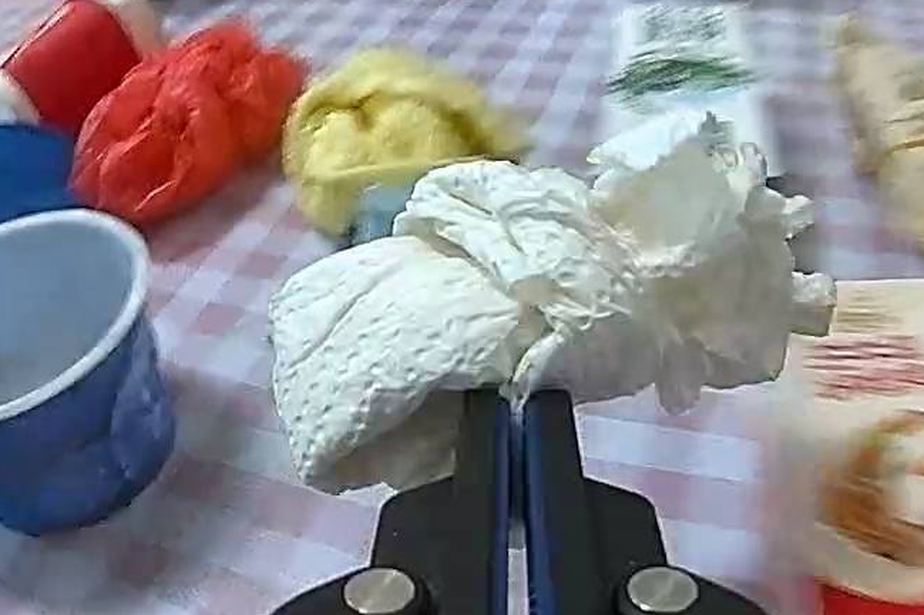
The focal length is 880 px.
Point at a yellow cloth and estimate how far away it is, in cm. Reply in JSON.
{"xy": [389, 117], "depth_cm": 27.1}
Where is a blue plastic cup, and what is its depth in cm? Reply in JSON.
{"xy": [9, 355], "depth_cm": 22.8}
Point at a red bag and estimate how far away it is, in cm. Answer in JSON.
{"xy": [198, 111], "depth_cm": 30.6}
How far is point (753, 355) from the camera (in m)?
0.14
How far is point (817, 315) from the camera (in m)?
0.14
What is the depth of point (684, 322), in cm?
13.2
